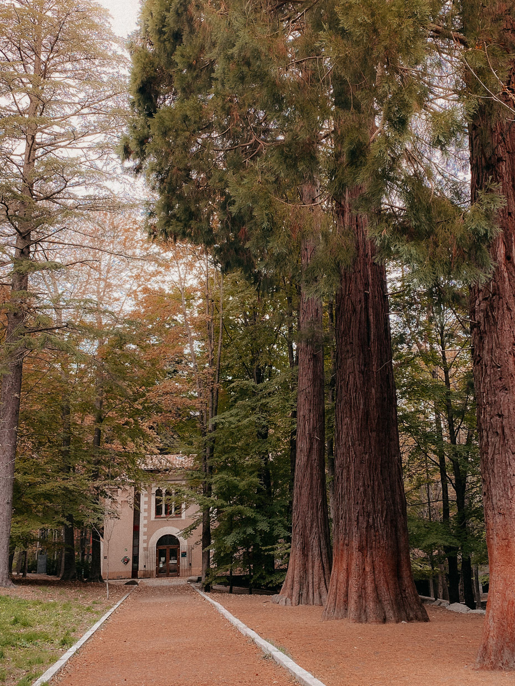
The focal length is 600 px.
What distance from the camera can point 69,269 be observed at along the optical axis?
756 inches

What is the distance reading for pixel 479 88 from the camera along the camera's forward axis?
5465 mm

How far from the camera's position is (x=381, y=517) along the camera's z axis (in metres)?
8.80

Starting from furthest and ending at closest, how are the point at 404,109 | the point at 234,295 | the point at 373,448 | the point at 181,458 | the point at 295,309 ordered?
the point at 181,458
the point at 234,295
the point at 295,309
the point at 373,448
the point at 404,109

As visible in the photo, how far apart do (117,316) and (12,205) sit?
3.99m

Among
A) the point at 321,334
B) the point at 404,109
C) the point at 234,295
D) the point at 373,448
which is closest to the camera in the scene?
the point at 404,109

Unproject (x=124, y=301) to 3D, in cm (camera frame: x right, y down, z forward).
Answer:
(-493, -157, 2236)

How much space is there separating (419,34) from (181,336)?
15196mm

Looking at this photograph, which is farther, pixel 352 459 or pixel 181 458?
pixel 181 458

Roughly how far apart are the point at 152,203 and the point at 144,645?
707 centimetres

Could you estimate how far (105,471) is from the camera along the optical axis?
1972 centimetres

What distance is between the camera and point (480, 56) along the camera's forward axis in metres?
5.30

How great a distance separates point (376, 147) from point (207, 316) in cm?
1436

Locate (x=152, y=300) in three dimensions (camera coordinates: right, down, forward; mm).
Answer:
(-3516, -1438, 20136)

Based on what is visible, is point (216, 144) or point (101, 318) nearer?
point (216, 144)

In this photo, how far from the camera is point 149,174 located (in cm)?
927

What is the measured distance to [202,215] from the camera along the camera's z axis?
31.9ft

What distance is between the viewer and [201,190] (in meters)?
9.43

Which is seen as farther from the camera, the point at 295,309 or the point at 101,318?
the point at 101,318

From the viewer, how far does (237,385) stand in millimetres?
17721

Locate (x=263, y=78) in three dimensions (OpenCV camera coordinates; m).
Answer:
(0.07, -2.89, 6.43)

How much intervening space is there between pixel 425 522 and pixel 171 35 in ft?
38.1

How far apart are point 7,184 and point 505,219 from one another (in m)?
12.5
